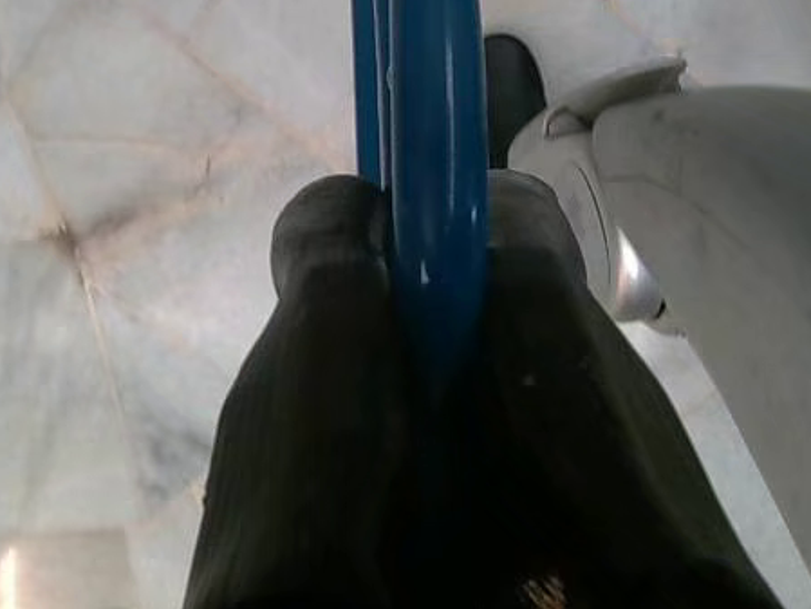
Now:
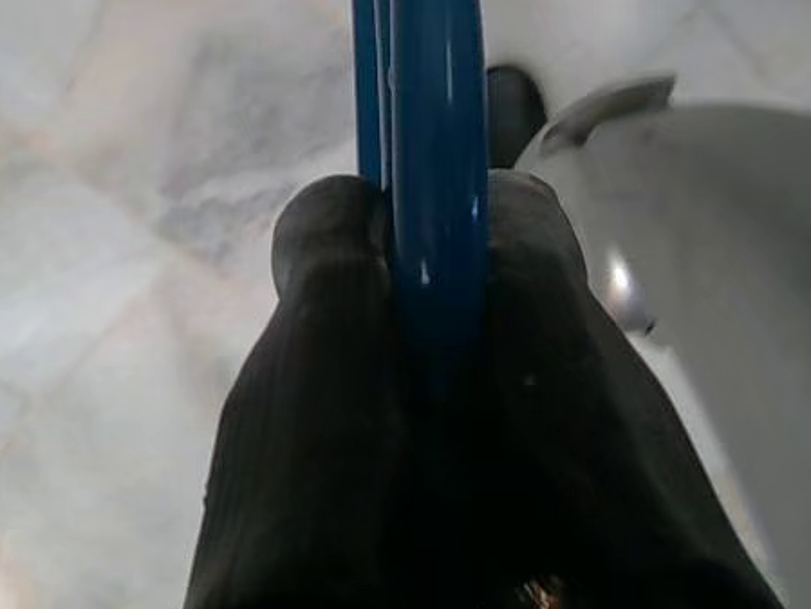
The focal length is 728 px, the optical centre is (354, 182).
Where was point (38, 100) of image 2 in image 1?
[322, 99]
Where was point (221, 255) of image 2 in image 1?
hidden
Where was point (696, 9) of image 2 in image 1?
out of view
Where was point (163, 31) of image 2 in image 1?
hidden
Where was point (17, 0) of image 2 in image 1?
out of view
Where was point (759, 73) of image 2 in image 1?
out of view
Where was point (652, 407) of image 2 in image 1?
on the gripper
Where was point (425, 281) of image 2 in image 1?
on the gripper
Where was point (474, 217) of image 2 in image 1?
on the gripper
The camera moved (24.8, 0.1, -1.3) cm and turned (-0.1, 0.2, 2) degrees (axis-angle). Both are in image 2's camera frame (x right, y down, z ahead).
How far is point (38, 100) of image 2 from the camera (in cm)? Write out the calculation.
In image 1: (322, 99)
Lens distortion: small
Without the rotation = (322, 99) rotated by (0.1, -0.2, -2) degrees = (317, 99)
Parallax in x = 317 - 38 = 279 px
Pixels from centre = 317 - 354 = -37 px
Depth = (focal length · move right - pixels from centre · move ahead) / parallax = (728 · 24.8 - (-37) · (-1.3)) / 279 = (18054.4 - 48.1) / 279 = 18006.3 / 279 = 64.5 cm
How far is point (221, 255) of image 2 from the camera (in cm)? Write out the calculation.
In image 1: hidden, so can't triangulate
Depth by eye ≈ 65.7 cm
